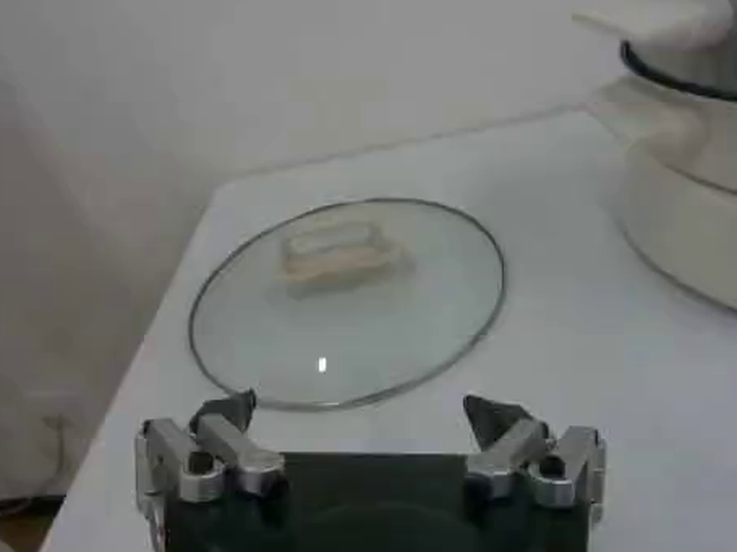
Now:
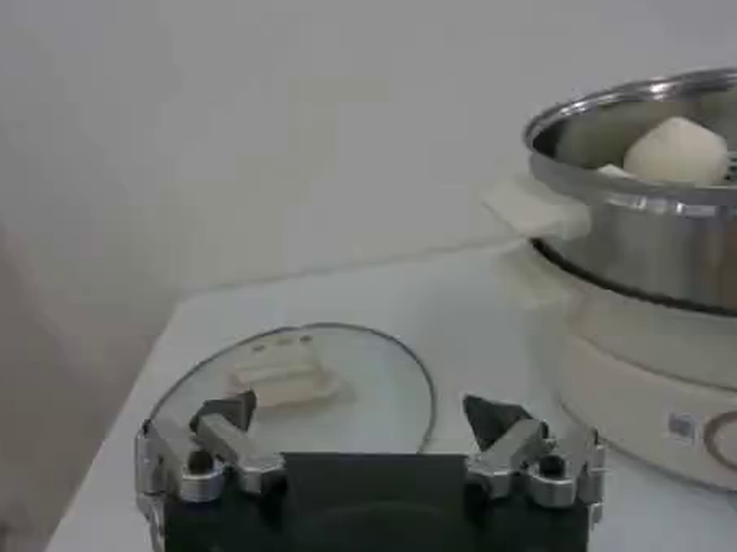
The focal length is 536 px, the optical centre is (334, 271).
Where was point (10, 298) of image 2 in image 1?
[47, 190]
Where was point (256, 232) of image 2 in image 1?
[299, 109]
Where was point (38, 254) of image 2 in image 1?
[71, 141]
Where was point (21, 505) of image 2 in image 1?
[75, 399]
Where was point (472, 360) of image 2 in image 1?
[543, 228]
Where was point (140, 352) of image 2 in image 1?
[180, 244]
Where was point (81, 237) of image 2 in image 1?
[114, 120]
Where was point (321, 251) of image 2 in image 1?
[369, 129]
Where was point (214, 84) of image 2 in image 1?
out of view
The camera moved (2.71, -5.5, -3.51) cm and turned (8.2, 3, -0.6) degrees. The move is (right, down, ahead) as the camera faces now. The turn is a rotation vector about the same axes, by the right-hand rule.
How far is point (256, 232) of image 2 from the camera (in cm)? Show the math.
Same point in image 1: (299, 109)
Lens distortion: small
Corrected for the turn = (299, 109) rotated by (-8.2, -3, 0.6) degrees = (273, 189)
Shift in y = 189 - 232 = -43 px
Pixels from centre = 189 - 271 = -82 px
Depth = (focal length * move down - pixels from centre * move ahead) / shift = (536 * (-5.5) - (-82) * (-3.51)) / (-43) = (-2948 - 287.82) / (-43) = -3235.82 / (-43) = 75.3 cm
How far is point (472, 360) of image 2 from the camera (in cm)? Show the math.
Same point in image 1: (543, 228)
Lens distortion: small
Corrected for the turn = (543, 228) rotated by (-8.2, -3, 0.6) degrees = (511, 307)
Shift in y = 307 - 360 = -53 px
Pixels from centre = 307 - 271 = 36 px
Depth = (focal length * move down - pixels from centre * move ahead) / shift = (536 * (-5.5) - 36 * (-3.51)) / (-53) = (-2948 - (-126.36)) / (-53) = -2821.64 / (-53) = 53.2 cm
